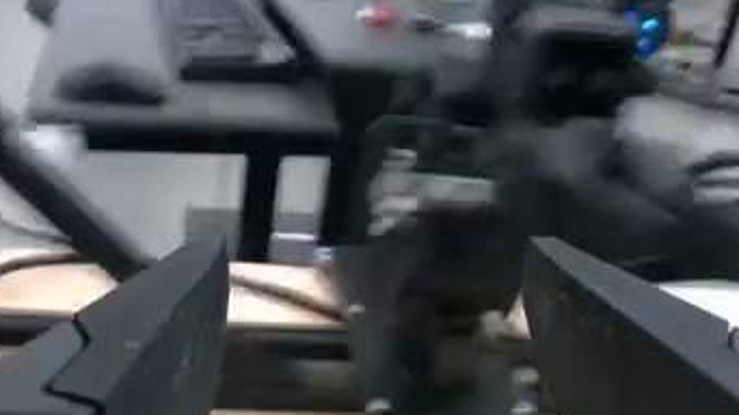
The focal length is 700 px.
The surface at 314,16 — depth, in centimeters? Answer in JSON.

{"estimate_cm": 98}

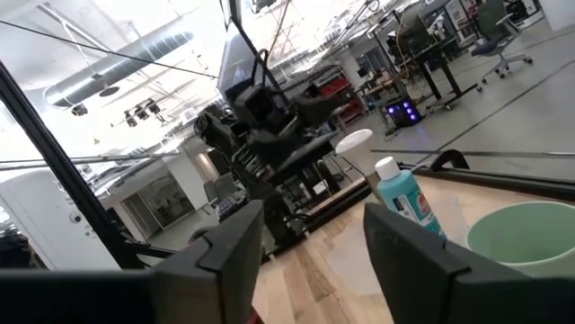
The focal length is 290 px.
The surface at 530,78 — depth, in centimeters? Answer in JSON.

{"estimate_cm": 366}

